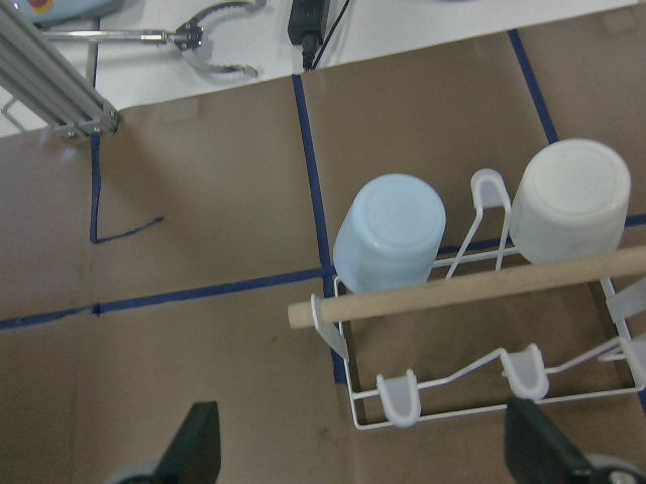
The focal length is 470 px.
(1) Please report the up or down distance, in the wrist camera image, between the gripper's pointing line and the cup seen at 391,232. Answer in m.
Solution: Up 0.050 m.
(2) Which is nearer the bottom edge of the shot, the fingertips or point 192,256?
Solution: The fingertips.
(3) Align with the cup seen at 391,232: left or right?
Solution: Right.
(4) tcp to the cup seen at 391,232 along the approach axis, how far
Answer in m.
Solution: Approx. 0.126 m.
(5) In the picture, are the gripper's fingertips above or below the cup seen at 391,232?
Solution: Below.
